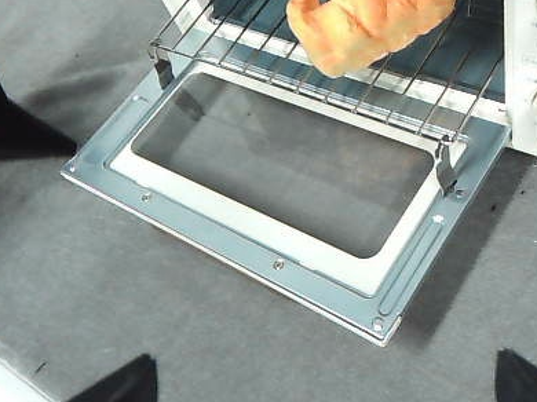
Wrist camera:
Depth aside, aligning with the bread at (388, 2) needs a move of 3.8 cm right and 6.1 cm up.
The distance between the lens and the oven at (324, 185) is 46.0 cm.
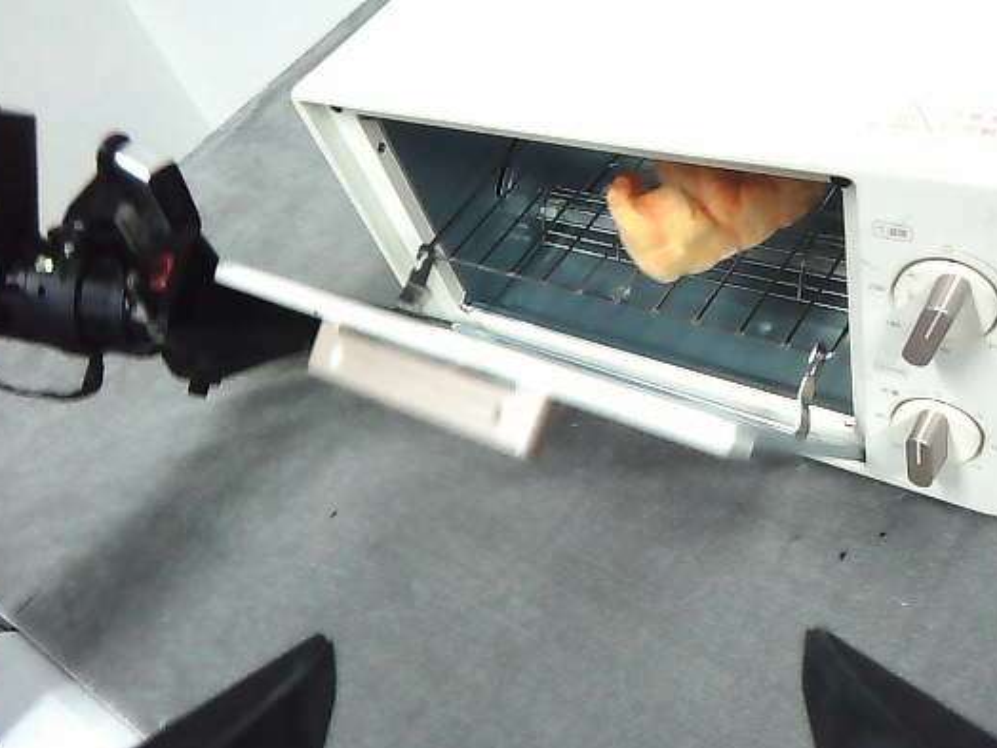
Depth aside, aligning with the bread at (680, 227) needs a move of 4.7 cm right and 3.0 cm up.
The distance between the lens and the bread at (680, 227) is 36.2 cm.
